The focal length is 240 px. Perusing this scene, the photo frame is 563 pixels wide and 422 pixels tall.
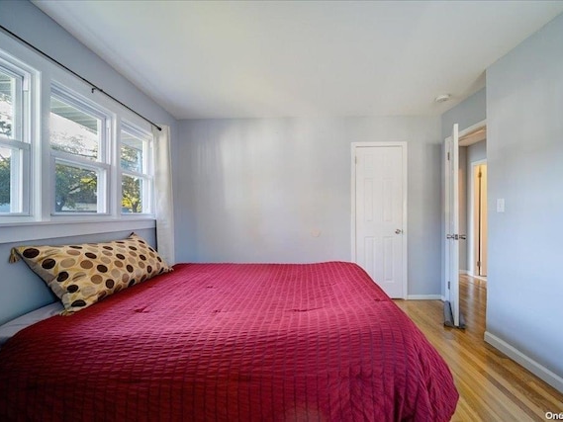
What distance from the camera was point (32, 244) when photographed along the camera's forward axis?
1449 mm

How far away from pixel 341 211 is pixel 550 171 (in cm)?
190

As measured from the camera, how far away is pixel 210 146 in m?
3.24

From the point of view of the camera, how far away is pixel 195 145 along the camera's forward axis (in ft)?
10.7

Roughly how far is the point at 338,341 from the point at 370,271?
234 centimetres

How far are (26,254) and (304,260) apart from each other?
2482 mm

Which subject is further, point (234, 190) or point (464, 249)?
point (464, 249)

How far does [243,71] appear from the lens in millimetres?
2116

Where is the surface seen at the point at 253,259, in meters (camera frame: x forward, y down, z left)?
(3.20, 0.64, 0.36)

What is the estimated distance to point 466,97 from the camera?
252 centimetres

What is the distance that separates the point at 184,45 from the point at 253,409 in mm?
2242

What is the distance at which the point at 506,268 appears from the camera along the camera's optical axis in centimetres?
185

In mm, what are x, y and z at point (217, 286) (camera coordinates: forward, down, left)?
(1749, 542, 458)

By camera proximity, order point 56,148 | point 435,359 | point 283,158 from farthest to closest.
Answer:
point 283,158 > point 56,148 > point 435,359

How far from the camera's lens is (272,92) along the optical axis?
247 centimetres

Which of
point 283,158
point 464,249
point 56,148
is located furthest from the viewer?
point 464,249

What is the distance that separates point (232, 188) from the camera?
127 inches

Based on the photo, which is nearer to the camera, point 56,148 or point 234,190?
point 56,148

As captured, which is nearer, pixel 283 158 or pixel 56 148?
pixel 56 148

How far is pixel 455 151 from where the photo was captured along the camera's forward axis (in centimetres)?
229

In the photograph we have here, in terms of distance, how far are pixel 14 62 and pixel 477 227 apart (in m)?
5.72

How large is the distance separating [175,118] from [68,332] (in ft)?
9.21

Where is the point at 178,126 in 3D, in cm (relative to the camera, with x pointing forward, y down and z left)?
(329, -115, 137)
